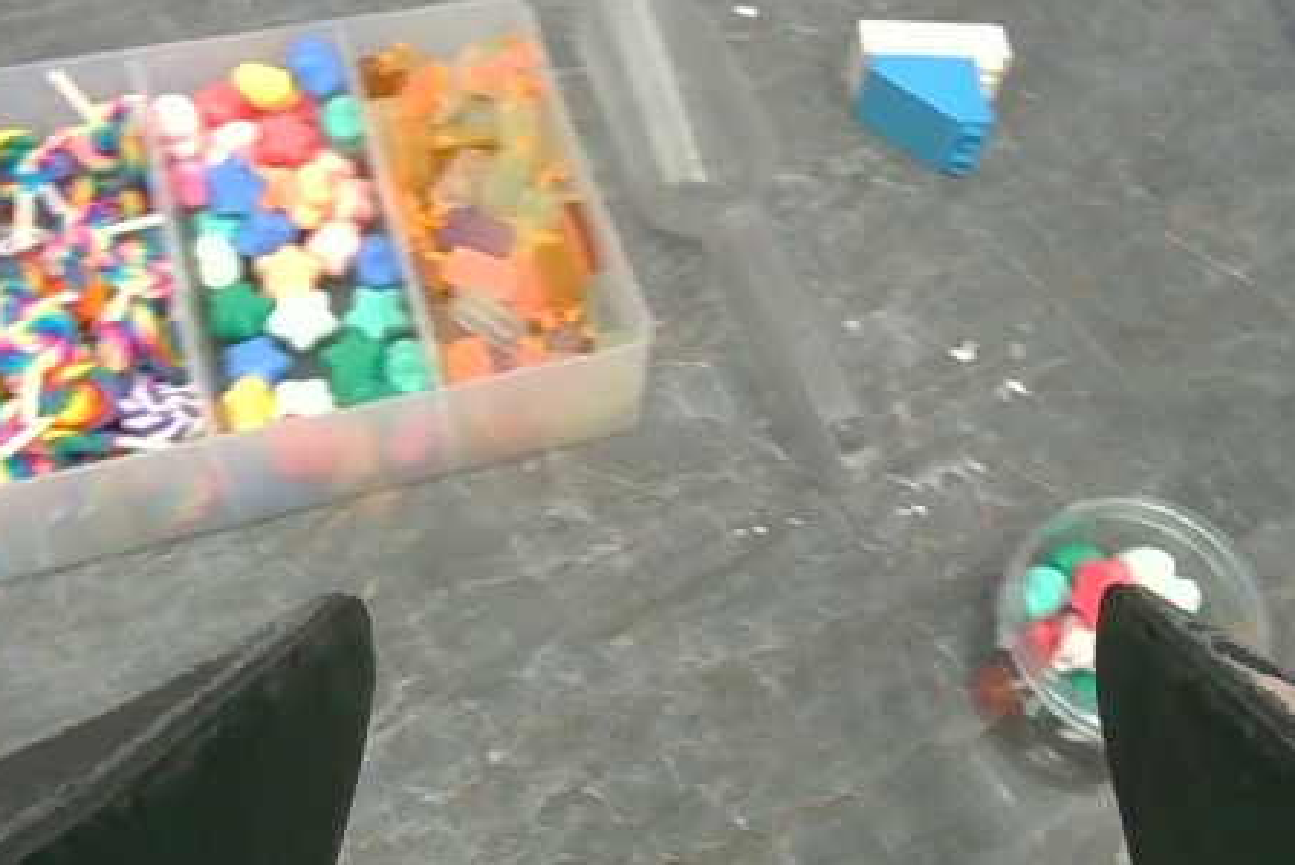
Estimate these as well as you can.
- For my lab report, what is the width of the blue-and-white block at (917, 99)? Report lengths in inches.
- 2.3 inches
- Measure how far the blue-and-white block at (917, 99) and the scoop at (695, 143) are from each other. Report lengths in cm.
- 9.6 centimeters
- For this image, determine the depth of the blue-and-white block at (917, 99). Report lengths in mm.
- 525 millimeters
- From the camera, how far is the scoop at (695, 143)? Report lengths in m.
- 0.519 meters
